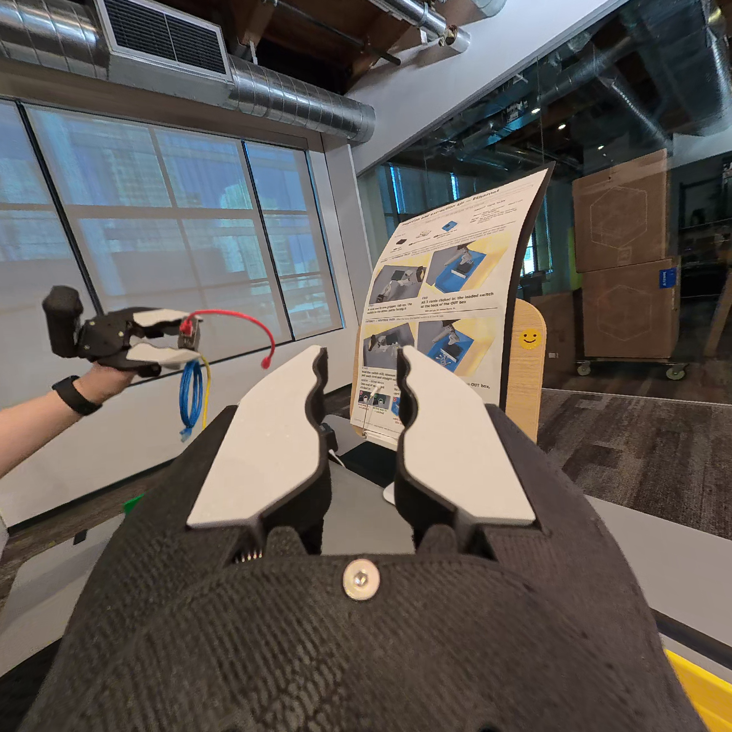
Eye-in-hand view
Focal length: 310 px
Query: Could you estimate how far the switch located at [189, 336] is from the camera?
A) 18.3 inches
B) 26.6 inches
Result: A
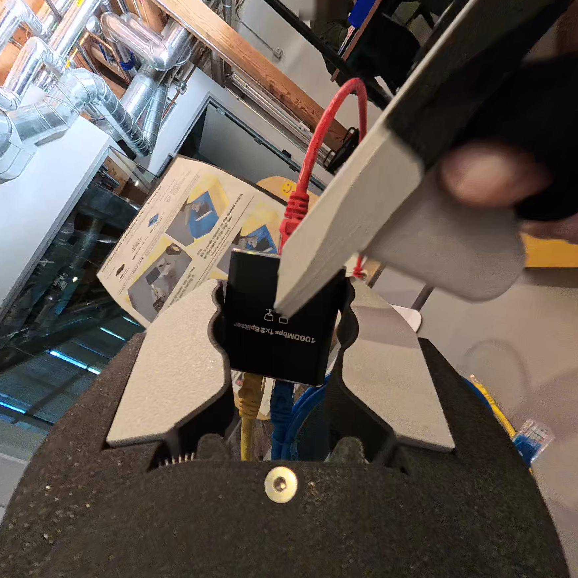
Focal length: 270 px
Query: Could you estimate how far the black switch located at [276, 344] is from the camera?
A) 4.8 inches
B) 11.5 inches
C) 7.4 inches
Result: A
